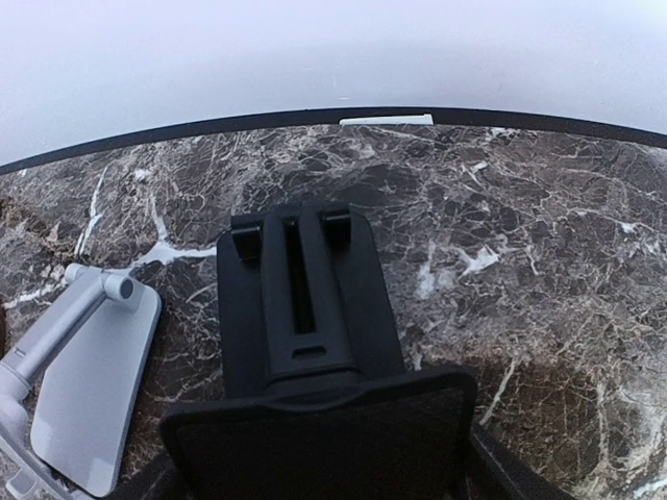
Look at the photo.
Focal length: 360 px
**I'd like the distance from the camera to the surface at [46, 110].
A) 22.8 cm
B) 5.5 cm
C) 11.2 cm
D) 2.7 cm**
A

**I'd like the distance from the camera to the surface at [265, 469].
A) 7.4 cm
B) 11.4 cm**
A

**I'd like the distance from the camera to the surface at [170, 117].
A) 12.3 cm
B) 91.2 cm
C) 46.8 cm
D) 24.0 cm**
D

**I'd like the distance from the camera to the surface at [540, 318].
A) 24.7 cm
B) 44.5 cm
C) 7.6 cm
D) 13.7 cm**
D

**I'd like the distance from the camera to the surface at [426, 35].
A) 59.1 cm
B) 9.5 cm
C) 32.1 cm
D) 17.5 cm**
D

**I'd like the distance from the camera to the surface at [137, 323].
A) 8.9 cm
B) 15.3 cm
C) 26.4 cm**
B

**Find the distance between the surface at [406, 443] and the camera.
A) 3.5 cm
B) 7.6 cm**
B

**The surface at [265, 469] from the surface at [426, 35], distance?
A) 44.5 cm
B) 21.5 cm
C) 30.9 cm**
B

